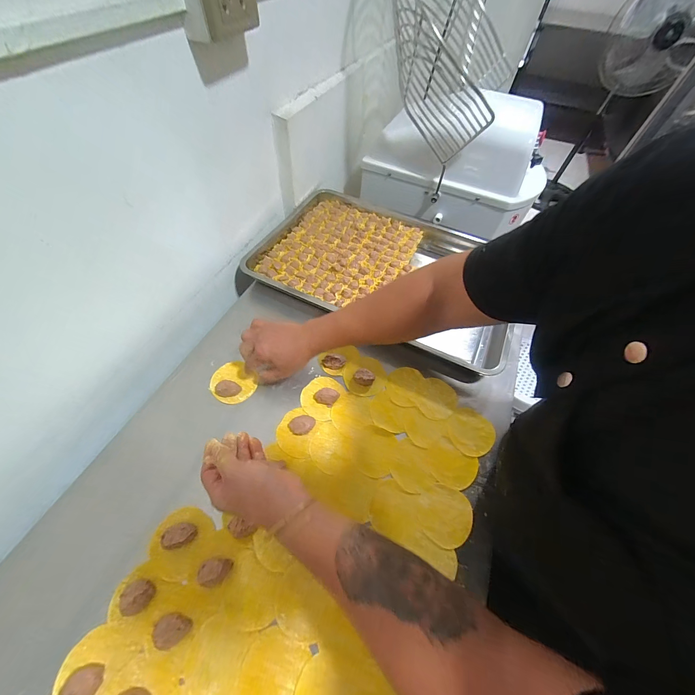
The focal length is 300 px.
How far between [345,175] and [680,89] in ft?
5.947

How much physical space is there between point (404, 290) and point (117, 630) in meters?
0.560

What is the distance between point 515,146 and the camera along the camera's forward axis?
76.2 cm

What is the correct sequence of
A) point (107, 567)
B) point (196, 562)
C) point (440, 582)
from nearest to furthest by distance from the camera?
point (440, 582), point (196, 562), point (107, 567)

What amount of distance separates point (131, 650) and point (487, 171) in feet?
3.743

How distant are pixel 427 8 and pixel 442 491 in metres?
1.281

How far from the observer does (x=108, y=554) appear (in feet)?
1.825

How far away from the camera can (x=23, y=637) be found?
0.435 m

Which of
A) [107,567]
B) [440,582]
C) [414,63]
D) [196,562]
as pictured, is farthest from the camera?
[414,63]

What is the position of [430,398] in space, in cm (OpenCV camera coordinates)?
(15.7, 9.7, 56.1)

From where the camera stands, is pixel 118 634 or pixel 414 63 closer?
pixel 118 634

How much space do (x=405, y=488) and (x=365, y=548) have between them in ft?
0.623

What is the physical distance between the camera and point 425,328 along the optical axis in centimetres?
43.2

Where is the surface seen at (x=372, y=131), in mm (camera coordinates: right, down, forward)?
(86, -746, 1028)

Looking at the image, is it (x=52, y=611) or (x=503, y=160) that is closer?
(x=52, y=611)

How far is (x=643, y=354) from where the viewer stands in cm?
19.2

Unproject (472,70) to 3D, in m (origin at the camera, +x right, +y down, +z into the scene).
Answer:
(0.393, -0.875, 0.937)

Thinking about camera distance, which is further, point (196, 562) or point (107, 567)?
point (107, 567)

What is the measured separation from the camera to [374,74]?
0.925m

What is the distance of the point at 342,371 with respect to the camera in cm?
57.9

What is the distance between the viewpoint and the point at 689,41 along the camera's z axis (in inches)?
60.43

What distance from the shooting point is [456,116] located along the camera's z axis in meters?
0.713

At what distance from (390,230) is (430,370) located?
16.17 inches
